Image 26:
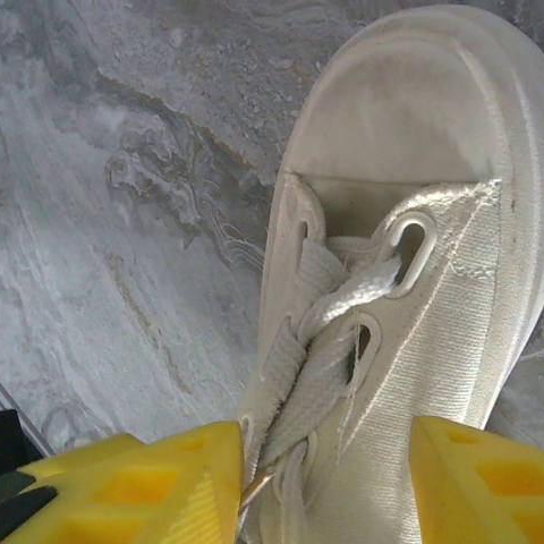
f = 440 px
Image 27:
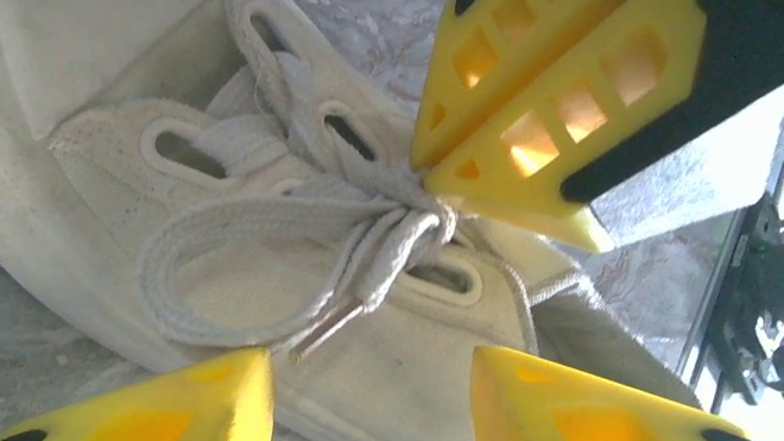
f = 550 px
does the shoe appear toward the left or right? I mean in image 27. Left.
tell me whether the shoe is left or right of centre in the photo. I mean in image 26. Right.
